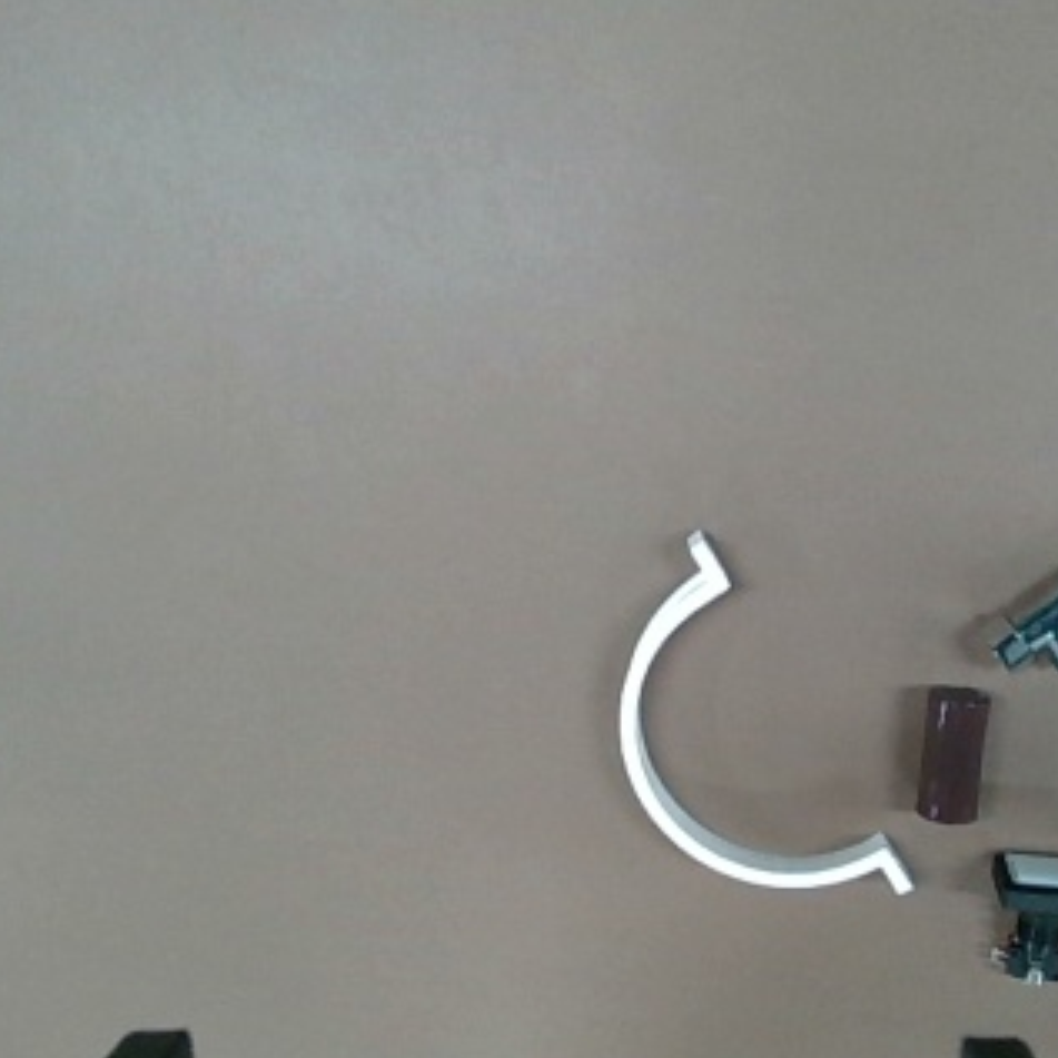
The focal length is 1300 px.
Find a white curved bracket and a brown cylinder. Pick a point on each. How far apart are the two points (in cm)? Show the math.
White curved bracket: pixel (709, 849), depth ≈ 62.8 cm
Brown cylinder: pixel (956, 715), depth ≈ 60.1 cm
Difference in the image plane ≈ 13.2 cm
Depth difference = 62.8 − 60.1 = 2.7 cm
Straight-line distance = √(difference in the image plane² + depth difference²) = √(13.2² + 2.7²) = 13.5 cm
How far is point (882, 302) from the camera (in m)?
0.59
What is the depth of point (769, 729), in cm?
63.4
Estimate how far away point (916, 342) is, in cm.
59.1
